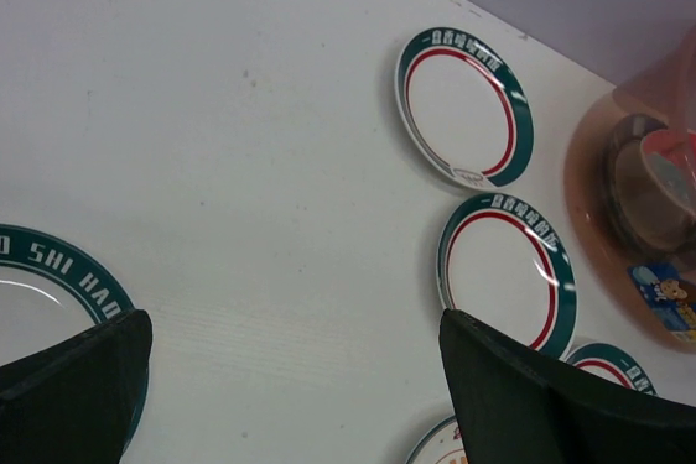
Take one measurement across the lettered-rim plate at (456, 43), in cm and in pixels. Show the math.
Actual span ≈ 19.5 cm
Edges: (419, 33), (510, 184)
Span in the image = √((510 - 419)² + (184 - 33)²) = 176 px
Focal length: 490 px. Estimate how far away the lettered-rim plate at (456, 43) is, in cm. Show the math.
Distance = focal length × actual span / span in the image = 490 × 19.5 / 176 = 54.3 cm
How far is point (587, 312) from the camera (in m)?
0.568
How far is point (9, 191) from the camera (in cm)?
34.0
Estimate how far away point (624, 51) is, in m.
0.653
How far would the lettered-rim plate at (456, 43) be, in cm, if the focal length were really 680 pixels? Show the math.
Distance = focal length × actual span / span in the image = 680 × 19.5 / 176 = 75.3 cm
